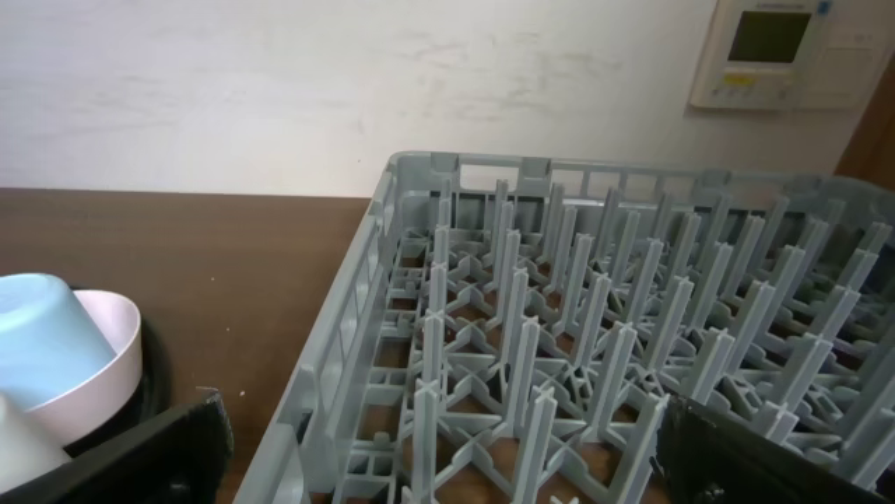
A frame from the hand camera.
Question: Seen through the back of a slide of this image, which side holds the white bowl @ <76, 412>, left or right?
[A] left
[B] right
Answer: B

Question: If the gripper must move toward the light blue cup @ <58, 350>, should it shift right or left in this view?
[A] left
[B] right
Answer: A

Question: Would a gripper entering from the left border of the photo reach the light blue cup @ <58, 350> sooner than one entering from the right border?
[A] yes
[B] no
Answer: A

